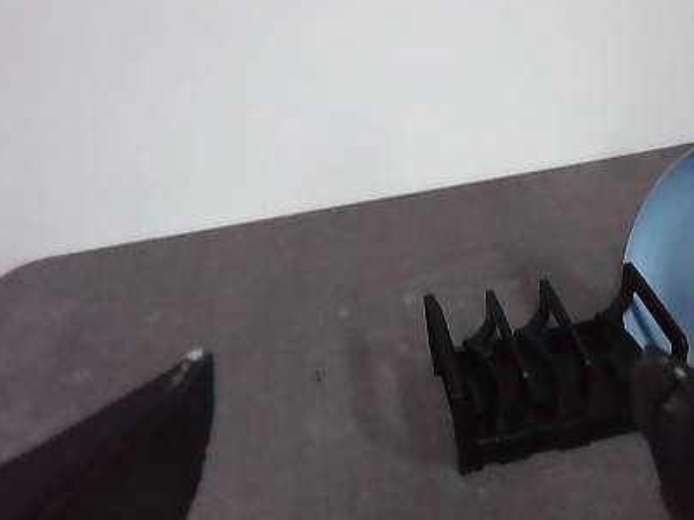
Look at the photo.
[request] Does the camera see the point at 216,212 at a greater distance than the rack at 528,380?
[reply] yes
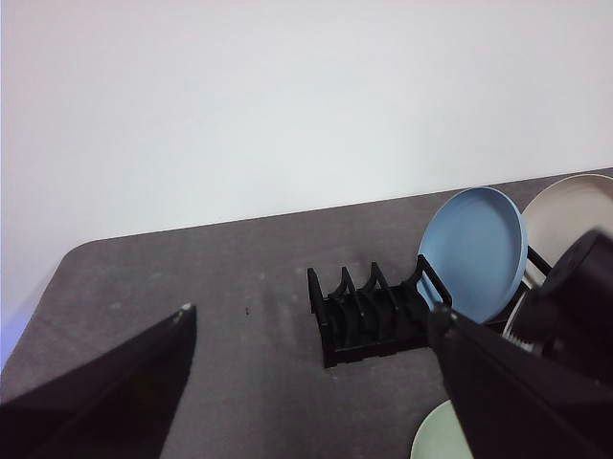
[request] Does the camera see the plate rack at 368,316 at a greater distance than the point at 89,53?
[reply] no
